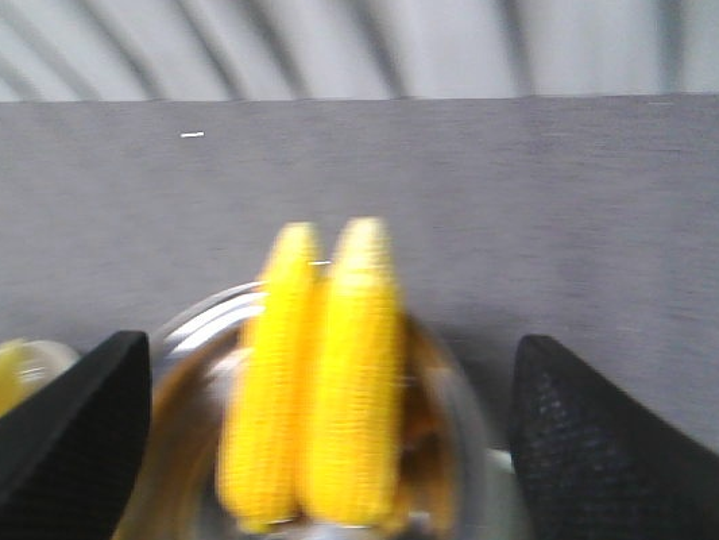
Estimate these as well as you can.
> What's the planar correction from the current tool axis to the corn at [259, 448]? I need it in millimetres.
It's 41 mm to the left and 188 mm down.
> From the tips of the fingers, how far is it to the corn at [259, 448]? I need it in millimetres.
That's about 282 mm.
